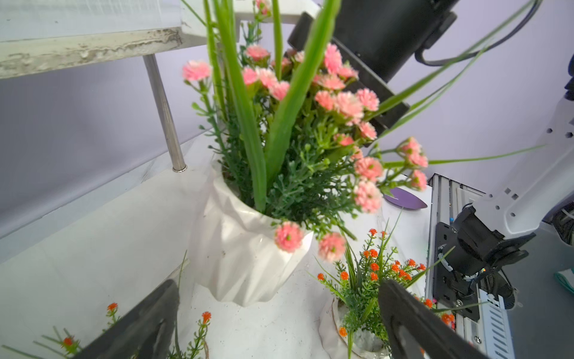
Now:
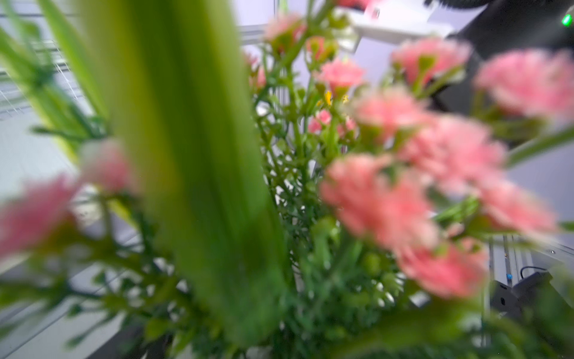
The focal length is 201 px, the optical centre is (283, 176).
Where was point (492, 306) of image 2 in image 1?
[438, 243]
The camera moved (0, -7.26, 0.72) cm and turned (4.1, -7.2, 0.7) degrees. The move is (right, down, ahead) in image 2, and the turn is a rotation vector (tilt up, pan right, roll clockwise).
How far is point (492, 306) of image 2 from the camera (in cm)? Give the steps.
Match in image 1: (438, 243)
Lens distortion: small, but non-square pixels can throw off triangulation
Depth ≈ 41.0 cm
